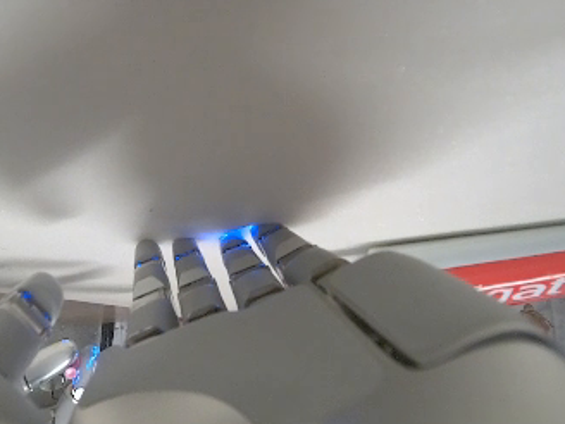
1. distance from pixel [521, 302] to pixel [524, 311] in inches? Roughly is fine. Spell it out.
sixteen inches
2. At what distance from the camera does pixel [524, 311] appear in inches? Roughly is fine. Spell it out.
twenty-two inches
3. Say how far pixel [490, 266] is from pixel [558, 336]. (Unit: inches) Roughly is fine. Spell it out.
seventeen inches
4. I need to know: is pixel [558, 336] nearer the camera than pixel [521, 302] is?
no
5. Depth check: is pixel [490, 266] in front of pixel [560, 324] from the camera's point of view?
yes
